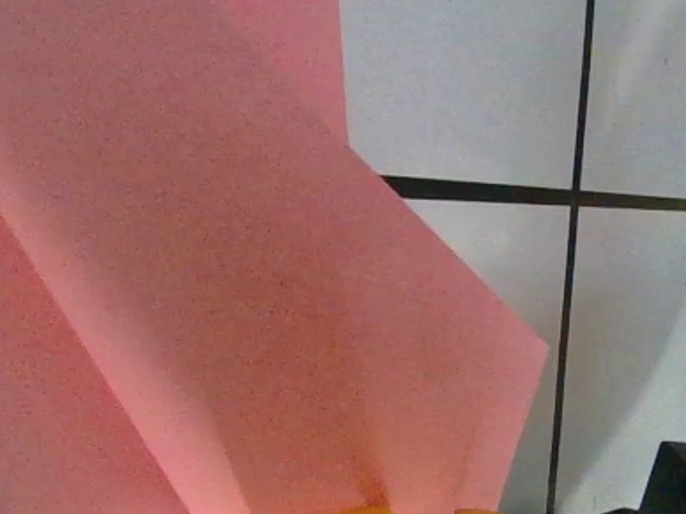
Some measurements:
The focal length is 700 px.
How much distance lies between pixel (503, 129) and pixel (621, 64), point to point? [cm] -> 5.4
Depth to pixel (60, 108), please. [cm] -> 8.5
checking depth order, pixel (621, 64) or pixel (255, 108) nearer the camera? -> pixel (255, 108)
Farther one, pixel (503, 129) or pixel (398, 269)? -> pixel (503, 129)
Of the two, pixel (354, 347) and pixel (617, 506), which one is farther back? -> pixel (617, 506)
